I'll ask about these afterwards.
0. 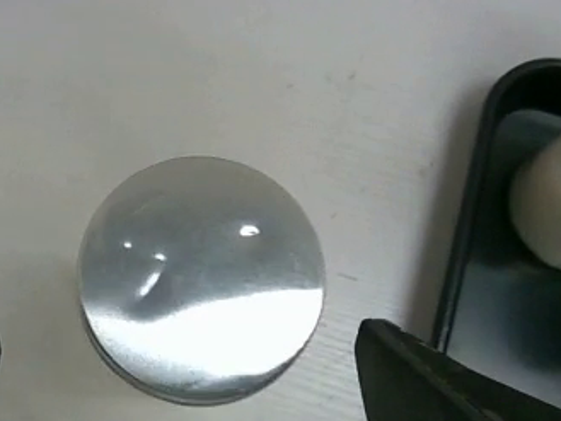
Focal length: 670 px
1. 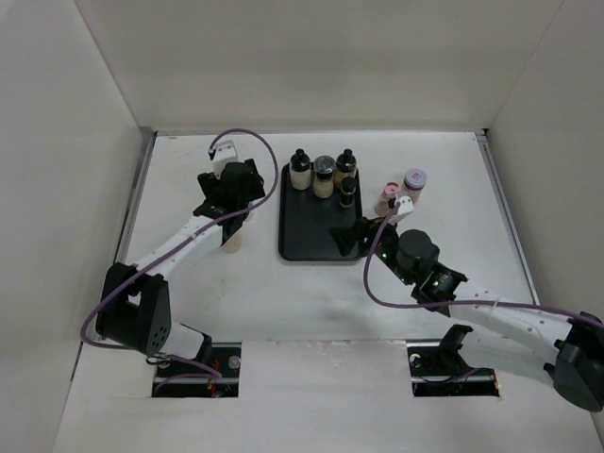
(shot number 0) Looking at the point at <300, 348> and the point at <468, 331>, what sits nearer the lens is the point at <300, 348>.
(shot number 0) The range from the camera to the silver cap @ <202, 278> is 15.1 centimetres.
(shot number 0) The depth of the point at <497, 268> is 32.9 centimetres.
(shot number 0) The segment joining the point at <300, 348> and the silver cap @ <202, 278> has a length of 2.8 centimetres.
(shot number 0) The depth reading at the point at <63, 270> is 28.8 centimetres.
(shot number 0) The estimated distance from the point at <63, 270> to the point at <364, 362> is 18.1 centimetres.
